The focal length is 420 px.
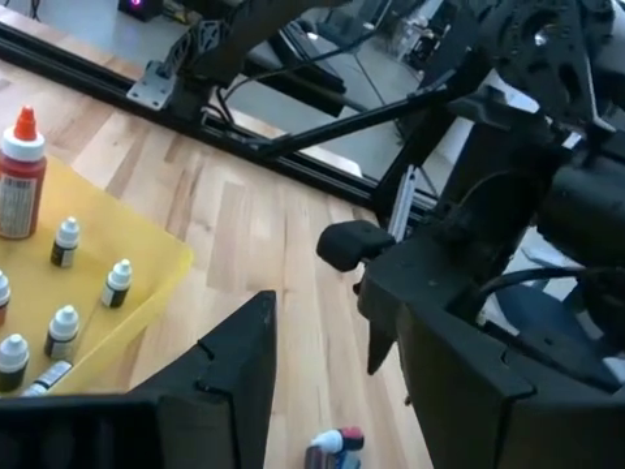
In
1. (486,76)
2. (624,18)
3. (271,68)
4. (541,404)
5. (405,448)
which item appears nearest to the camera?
(541,404)

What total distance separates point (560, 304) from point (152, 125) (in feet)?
6.54

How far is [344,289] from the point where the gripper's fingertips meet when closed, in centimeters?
43.6

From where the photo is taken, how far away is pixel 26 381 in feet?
0.93

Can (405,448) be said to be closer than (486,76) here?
Yes

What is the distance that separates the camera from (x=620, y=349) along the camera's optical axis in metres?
1.72

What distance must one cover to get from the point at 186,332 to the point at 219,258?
113 millimetres

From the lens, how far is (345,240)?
31.4cm

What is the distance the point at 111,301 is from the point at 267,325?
31.6 centimetres

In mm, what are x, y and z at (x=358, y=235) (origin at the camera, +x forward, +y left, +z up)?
(319, -35, -1)

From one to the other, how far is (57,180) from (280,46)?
30.16 inches

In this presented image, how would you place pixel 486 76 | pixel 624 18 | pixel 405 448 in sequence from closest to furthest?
pixel 624 18 → pixel 405 448 → pixel 486 76

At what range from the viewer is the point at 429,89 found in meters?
0.64

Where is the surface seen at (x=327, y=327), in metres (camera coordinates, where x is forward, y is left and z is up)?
(0.473, -0.017, -0.104)

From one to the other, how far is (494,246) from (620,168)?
0.236 ft

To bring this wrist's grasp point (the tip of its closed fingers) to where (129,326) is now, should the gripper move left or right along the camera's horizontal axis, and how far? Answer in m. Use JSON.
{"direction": "left", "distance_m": 0.138}

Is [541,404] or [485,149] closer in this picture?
[541,404]

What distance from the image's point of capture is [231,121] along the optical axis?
696mm

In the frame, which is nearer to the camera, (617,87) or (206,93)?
(617,87)

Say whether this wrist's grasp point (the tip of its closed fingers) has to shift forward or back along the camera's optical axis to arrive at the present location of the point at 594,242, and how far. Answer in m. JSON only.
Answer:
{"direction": "forward", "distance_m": 0.098}

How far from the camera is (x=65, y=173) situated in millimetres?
362

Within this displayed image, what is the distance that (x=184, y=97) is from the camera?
2.050ft

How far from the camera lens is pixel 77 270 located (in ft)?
1.21

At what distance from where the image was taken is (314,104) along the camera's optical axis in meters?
1.02

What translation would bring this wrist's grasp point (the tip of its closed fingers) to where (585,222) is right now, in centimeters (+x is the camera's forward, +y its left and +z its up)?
(9.9, -12.6, 2.6)

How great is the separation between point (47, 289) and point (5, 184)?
0.09m

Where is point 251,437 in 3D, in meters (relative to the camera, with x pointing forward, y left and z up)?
(0.073, 0.011, -0.035)
